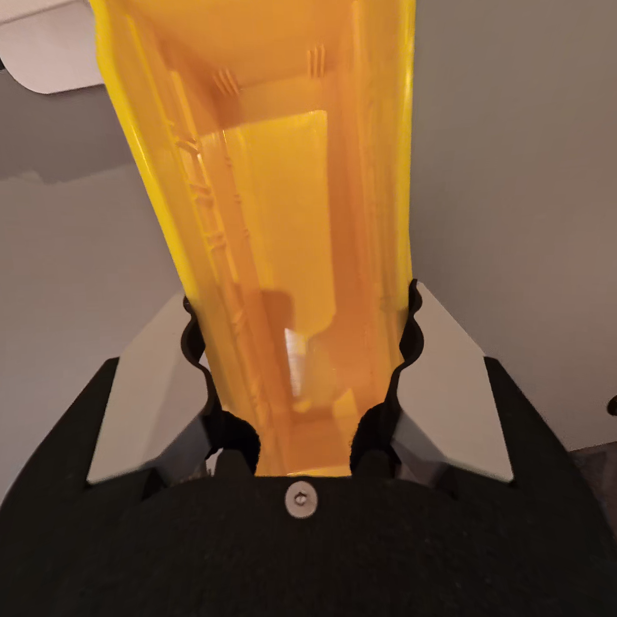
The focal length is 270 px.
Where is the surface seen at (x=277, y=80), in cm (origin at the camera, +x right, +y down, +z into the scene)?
(-2.0, -14.6, 17.6)

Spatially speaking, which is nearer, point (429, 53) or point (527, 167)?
point (429, 53)

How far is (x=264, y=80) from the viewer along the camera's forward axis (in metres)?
0.17

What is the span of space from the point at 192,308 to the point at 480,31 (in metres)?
0.34

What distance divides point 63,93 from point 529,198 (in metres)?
0.45

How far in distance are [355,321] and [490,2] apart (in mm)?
294

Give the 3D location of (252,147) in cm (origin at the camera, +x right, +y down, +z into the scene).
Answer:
(-3.9, -11.2, 19.0)

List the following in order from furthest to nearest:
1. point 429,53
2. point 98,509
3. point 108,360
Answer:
point 429,53
point 108,360
point 98,509

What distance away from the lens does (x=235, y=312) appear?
162 mm

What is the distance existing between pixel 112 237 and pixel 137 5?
0.22m

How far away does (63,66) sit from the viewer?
0.765ft

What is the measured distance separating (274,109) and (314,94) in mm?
28

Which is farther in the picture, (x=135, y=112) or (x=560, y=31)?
(x=560, y=31)

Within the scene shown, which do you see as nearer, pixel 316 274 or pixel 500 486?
pixel 500 486

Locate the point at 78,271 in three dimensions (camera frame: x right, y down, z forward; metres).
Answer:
(-0.244, -0.040, 0.289)

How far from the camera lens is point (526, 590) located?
4.0 centimetres

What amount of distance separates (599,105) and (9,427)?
0.74 meters

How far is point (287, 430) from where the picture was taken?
0.24 metres

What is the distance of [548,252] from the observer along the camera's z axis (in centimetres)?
30.1

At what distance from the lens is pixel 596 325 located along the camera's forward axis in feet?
1.08

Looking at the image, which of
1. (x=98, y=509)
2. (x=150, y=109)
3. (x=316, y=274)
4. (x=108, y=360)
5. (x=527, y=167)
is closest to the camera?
(x=98, y=509)

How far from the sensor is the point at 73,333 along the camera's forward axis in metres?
0.31

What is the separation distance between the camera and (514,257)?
30.2 centimetres
